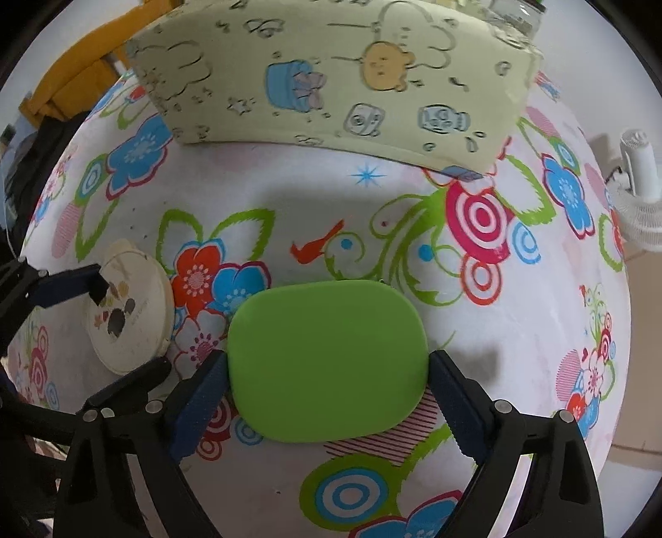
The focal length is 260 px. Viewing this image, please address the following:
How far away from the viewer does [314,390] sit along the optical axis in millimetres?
101

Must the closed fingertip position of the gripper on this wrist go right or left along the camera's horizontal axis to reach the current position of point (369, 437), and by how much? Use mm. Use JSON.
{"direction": "right", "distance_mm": 18}

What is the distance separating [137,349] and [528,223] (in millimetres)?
249

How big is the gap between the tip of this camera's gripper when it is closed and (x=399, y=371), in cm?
3.9

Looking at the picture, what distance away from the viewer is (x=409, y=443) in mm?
104

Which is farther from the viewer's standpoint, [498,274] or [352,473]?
[498,274]

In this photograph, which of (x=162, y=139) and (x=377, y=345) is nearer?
(x=377, y=345)

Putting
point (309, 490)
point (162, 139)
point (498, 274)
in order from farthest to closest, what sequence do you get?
point (162, 139), point (498, 274), point (309, 490)

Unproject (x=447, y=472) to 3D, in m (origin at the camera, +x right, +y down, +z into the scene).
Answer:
(0.064, 0.103, 0.098)

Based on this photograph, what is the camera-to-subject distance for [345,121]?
10.7 centimetres

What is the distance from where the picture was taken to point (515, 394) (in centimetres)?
10.7

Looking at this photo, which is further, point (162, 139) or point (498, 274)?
point (162, 139)

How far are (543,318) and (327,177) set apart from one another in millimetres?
158

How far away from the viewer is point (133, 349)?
104mm

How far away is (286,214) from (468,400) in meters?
0.12

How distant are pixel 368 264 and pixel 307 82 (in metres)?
0.09

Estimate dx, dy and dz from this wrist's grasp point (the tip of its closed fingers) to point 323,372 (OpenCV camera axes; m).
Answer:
(-0.004, 0.001, -0.026)

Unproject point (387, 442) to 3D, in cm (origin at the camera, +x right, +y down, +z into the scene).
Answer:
(2.9, 7.7, 10.4)

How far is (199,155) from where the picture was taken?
13.9 cm

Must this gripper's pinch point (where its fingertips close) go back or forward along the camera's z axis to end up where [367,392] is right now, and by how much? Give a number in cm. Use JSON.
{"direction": "back", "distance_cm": 2.8}

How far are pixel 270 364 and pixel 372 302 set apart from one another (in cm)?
5.2

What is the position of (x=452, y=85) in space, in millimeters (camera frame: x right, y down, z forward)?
(49, -79, 70)

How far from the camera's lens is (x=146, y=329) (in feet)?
0.35

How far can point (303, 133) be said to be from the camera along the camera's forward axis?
12.1 centimetres

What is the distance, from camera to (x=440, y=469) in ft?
0.33

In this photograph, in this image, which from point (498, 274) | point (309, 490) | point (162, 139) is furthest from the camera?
point (162, 139)

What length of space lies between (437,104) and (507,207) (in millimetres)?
90
